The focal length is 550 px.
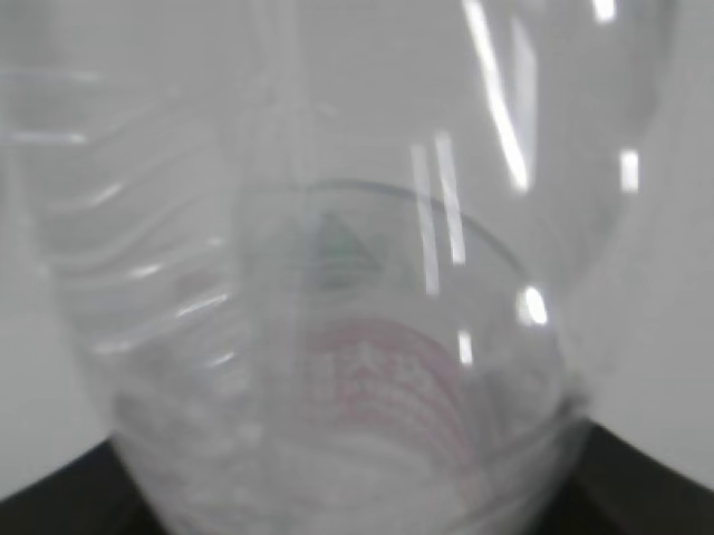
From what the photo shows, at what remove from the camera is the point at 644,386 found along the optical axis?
0.323 metres

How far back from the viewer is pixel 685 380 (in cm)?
31.8

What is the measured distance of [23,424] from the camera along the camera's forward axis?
1.335ft

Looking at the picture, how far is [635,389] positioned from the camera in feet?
1.061

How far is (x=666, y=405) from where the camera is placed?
319 millimetres

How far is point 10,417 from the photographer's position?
409 mm

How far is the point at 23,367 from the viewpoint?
0.413 m

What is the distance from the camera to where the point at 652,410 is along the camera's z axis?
31.9 centimetres

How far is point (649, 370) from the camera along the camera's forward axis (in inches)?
12.78
